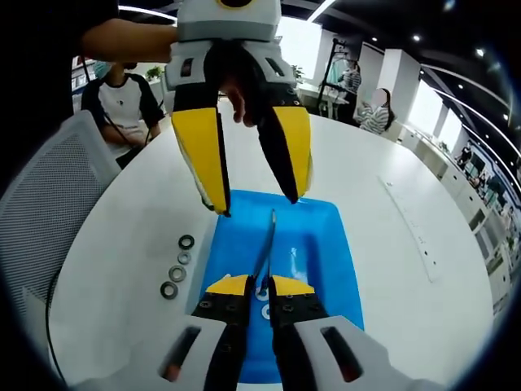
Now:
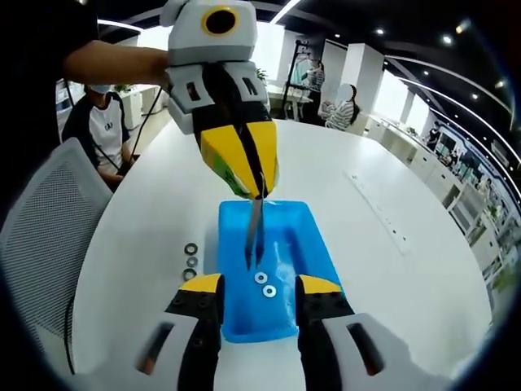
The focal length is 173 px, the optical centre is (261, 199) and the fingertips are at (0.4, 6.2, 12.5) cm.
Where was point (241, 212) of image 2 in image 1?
[255, 206]
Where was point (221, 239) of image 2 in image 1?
[219, 238]
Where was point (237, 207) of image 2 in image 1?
[250, 200]
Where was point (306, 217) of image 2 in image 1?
[333, 222]
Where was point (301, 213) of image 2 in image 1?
[328, 217]
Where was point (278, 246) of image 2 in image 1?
[295, 253]
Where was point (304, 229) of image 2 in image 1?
[329, 236]
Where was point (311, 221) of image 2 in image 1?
[339, 227]
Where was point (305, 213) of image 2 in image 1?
[333, 217]
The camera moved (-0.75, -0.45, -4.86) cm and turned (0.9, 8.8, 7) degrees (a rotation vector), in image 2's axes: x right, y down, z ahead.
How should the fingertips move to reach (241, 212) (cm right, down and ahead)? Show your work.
In image 1: (255, 206)
Lens distortion: small
With the camera's turn undone = (255, 206) rotated by (-0.9, -8.8, -7) degrees = (229, 211)
Parallax in x = 229 − 241 = -12 px
Pixels from centre = 229 − 261 = -32 px
Depth = (focal length × move right − pixels from centre × move ahead) / parallax = (173 × (-0.75) − (-32) × (-4.86)) / (-12) = (-129.75 − 155.52) / (-12) = -285.27 / (-12) = 23.8 cm
Right of the camera = (x − centre x) × depth / focal length = (241 − 261) × 23.8 / 173 = -2.8 cm
Down from the camera = (y − centre y) × depth / focal length = (212 − 199) × 23.8 / 173 = 1.8 cm
From the fingertips = (right, down, depth) − fingertips = (-2.8, 1.8, 23.8) − (0.4, 6.2, 12.5) = (-3.2, -4.4, 11.3) cm
Would the fingertips close on that exact spot? no
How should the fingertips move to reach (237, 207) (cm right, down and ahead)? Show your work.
In image 1: (250, 200)
Lens distortion: small
With the camera's turn undone = (250, 200) rotated by (-0.9, -8.8, -7) degrees = (223, 206)
Parallax in x = 223 − 237 = -14 px
Pixels from centre = 223 − 261 = -38 px
Depth = (focal length × move right − pixels from centre × move ahead) / parallax = (173 × (-0.75) − (-38) × (-4.86)) / (-14) = (-129.75 − 184.68) / (-14) = -314.43 / (-14) = 22.5 cm
Right of the camera = (x − centre x) × depth / focal length = (237 − 261) × 22.5 / 173 = -3.1 cm
Down from the camera = (y − centre y) × depth / focal length = (207 − 199) × 22.5 / 173 = 1.0 cm
From the fingertips = (right, down, depth) − fingertips = (-3.1, 1.0, 22.5) − (0.4, 6.2, 12.5) = (-3.5, -5.2, 10.0) cm
Would the fingertips close on that exact spot? no
